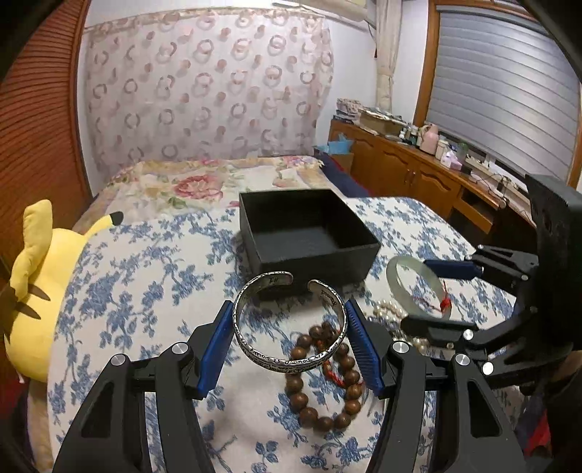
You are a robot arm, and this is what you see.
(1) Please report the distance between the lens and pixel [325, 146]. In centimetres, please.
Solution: 189.7 centimetres
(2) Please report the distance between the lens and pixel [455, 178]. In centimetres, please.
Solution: 102.8 centimetres
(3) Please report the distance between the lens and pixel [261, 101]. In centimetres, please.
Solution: 169.4 centimetres
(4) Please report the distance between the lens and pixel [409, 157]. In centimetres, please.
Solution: 133.0 centimetres
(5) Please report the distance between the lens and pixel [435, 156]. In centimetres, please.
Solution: 134.6 centimetres
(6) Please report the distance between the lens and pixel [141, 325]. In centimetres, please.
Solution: 17.2 centimetres
